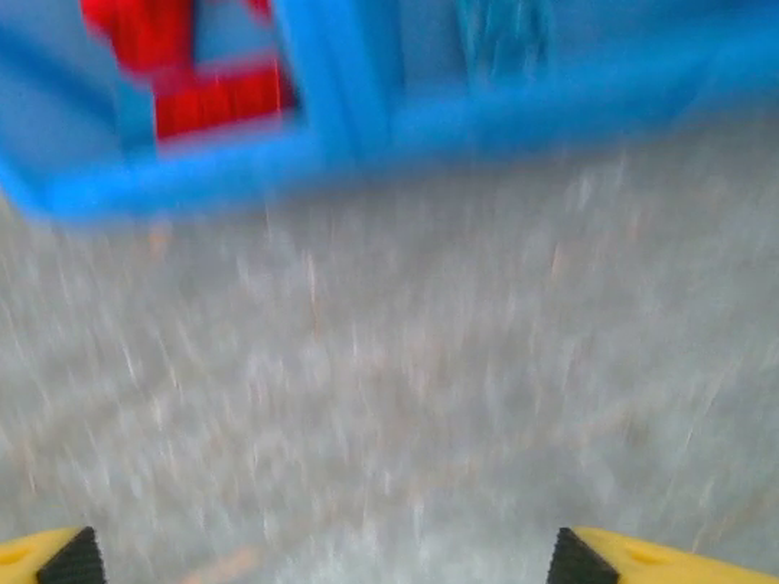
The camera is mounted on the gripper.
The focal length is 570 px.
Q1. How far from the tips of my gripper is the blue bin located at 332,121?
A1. 153 millimeters

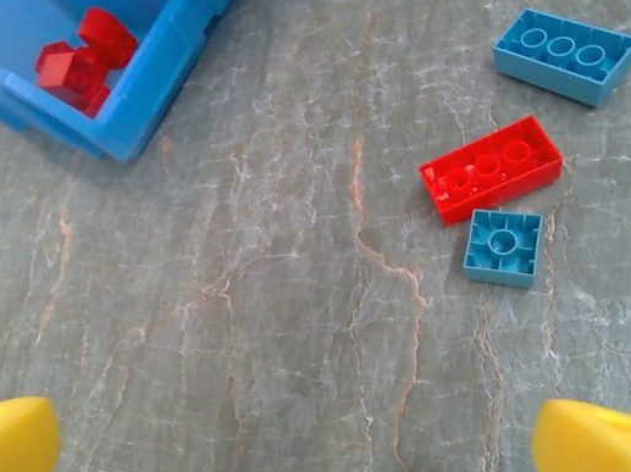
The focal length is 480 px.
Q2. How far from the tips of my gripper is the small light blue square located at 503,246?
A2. 183 millimeters

